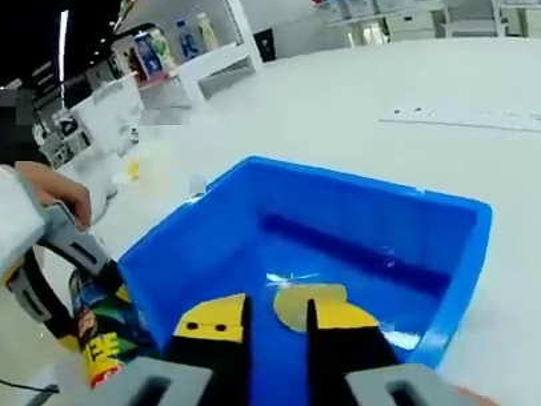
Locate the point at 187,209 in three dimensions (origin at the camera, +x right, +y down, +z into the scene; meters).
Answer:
(-0.075, 0.007, 0.247)

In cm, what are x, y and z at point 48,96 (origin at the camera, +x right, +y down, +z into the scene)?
(-487.6, -206.6, 433.9)

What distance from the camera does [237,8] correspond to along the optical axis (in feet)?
3.13

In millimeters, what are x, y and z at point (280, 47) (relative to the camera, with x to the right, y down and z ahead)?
(75, -1268, 2040)

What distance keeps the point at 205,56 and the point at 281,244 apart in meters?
0.93

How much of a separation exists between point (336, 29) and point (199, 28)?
175.3 cm

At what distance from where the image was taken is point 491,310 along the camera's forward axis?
0.14 metres

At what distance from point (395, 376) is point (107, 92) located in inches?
43.65

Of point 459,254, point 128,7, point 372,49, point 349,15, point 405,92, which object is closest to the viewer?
point 459,254

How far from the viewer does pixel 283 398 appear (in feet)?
0.50

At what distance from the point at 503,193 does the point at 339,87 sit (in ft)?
1.55

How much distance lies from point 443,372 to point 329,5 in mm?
2753

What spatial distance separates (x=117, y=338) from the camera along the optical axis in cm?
16.7

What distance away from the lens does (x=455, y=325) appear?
91mm

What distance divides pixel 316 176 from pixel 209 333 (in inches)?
6.10

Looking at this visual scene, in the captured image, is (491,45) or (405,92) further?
(491,45)

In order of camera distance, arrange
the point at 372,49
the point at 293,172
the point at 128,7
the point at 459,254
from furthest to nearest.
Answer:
the point at 128,7 → the point at 372,49 → the point at 293,172 → the point at 459,254

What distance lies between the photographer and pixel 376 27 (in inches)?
78.77

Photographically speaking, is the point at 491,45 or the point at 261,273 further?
the point at 491,45

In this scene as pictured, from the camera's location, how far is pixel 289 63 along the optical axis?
1047 mm

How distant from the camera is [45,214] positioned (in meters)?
0.17

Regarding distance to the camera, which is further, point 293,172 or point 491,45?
point 491,45

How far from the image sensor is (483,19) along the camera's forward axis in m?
1.23
